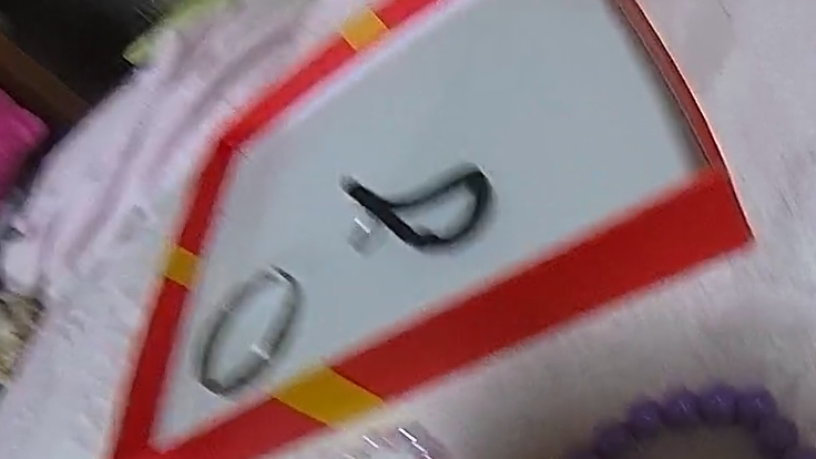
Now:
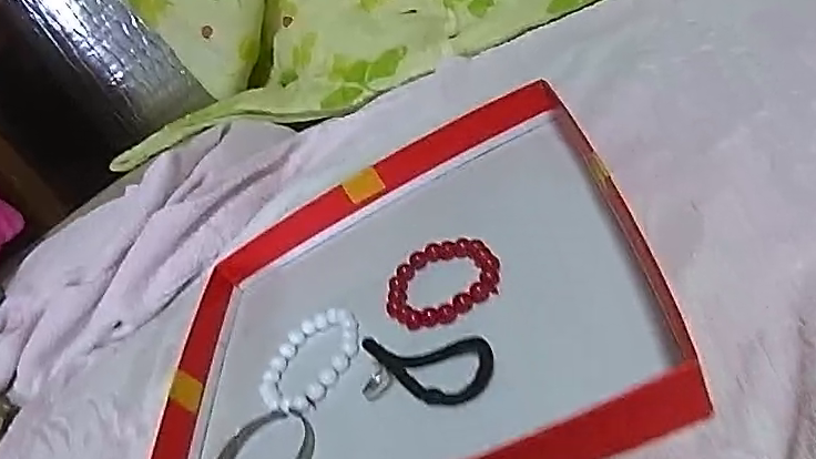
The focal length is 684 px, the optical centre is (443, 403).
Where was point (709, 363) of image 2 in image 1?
[742, 174]
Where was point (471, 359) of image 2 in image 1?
[465, 195]
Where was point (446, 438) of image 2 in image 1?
[434, 284]
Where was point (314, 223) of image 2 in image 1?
[314, 75]
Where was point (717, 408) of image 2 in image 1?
[757, 233]
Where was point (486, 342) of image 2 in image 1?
[483, 174]
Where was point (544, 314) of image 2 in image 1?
[552, 138]
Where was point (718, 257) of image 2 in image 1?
[757, 63]
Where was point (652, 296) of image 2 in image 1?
[677, 108]
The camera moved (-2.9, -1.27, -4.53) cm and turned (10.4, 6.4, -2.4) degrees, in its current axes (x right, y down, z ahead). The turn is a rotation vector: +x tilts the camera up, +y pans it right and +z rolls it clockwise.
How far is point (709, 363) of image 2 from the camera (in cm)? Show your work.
In image 1: (742, 174)
Lens distortion: too large to triangulate
Depth by eye ≈ 24.3 cm
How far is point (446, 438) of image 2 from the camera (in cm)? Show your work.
In image 1: (434, 284)
Lens distortion: small
Without the rotation = (434, 284) rotated by (-10.4, -6.4, 2.4) degrees = (360, 407)
Disparity in x = 360 - 446 = -86 px
Pixels from centre = 360 - 443 = -83 px
Depth = (focal length * move right - pixels from centre * move ahead) / disparity = (684 * (-2.9) - (-83) * (-4.53)) / (-86) = (-1983.6 - 375.99) / (-86) = -2359.59 / (-86) = 27.4 cm
